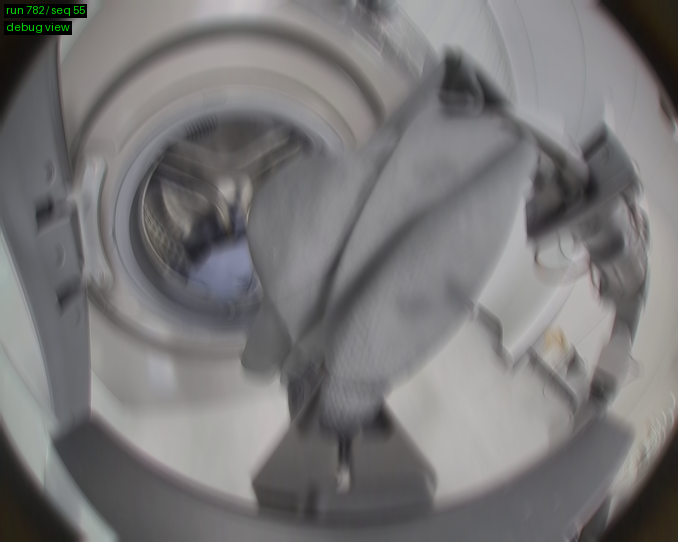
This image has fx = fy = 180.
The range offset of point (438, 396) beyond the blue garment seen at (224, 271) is 366 mm.
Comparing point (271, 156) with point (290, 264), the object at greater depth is point (271, 156).
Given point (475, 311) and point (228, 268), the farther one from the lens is point (475, 311).
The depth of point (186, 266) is 347 mm.
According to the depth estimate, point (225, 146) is 318 mm from the camera.
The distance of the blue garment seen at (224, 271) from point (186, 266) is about 132 mm.
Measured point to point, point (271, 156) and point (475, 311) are 2783 mm apart.
